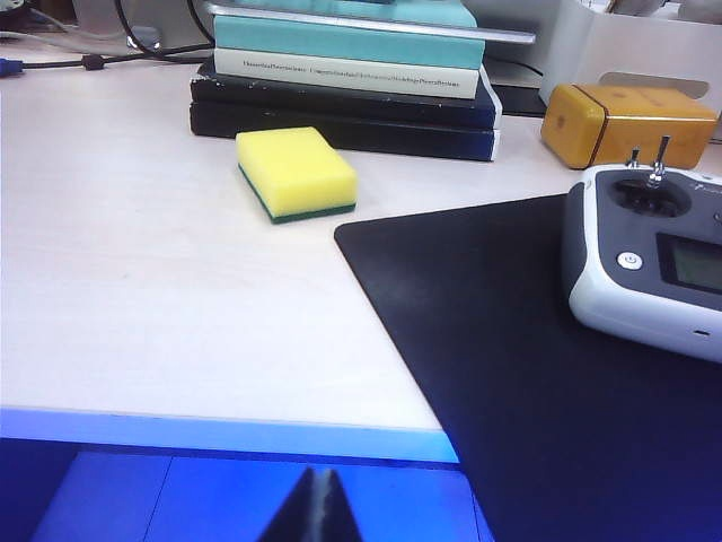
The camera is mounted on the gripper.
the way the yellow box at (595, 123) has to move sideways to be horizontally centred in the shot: left.
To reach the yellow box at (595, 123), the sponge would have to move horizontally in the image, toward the right.
